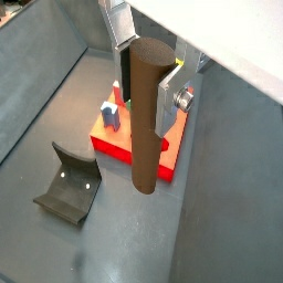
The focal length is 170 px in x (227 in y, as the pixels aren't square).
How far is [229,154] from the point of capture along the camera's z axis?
0.365 m

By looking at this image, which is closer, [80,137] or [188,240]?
[188,240]

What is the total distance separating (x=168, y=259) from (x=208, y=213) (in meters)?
0.111

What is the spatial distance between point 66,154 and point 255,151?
1.336 ft

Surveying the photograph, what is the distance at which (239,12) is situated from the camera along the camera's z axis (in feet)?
0.185

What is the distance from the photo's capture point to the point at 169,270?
350mm

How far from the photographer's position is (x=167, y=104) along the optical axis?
0.110m

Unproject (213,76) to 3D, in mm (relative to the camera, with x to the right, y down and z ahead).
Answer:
(246, -158, 559)

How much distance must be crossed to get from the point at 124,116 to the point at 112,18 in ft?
1.208

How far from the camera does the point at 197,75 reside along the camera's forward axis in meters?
0.629

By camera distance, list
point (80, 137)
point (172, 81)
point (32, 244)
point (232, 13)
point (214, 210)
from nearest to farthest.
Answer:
point (232, 13) → point (172, 81) → point (214, 210) → point (32, 244) → point (80, 137)

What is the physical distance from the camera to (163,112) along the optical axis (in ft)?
0.382

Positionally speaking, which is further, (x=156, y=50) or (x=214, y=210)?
(x=214, y=210)

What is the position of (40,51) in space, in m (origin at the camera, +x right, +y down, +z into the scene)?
(-0.347, -0.240, 0.606)

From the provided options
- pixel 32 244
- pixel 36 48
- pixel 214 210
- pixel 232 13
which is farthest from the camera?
pixel 36 48

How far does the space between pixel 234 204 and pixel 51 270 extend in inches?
14.81

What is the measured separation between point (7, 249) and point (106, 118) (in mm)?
314

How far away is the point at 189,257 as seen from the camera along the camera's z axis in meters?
0.322

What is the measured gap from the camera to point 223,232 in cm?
29.5

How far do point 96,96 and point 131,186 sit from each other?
28.5 cm

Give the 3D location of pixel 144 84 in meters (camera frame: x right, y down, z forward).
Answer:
(0.004, -0.031, 0.123)

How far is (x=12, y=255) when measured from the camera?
0.373m
